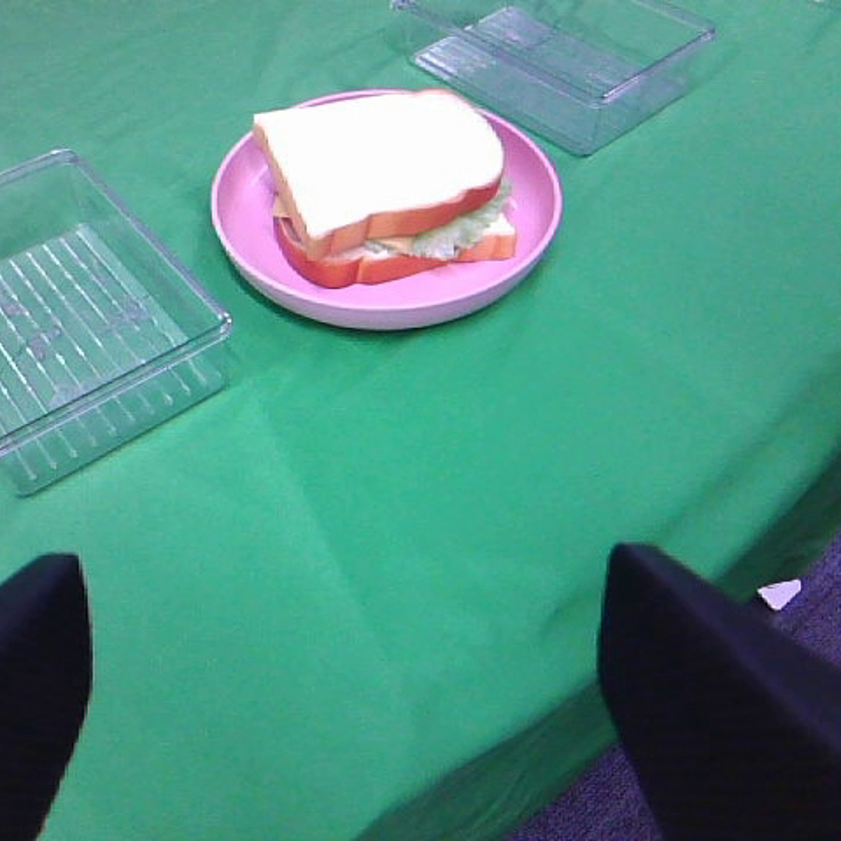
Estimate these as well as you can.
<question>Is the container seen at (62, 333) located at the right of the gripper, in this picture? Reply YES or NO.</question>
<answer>NO</answer>
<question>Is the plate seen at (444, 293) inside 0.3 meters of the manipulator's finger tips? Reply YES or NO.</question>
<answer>NO</answer>
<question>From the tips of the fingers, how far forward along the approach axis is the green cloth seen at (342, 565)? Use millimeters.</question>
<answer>240 millimeters</answer>
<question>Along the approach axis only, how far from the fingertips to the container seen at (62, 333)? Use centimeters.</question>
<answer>37.3 centimeters</answer>
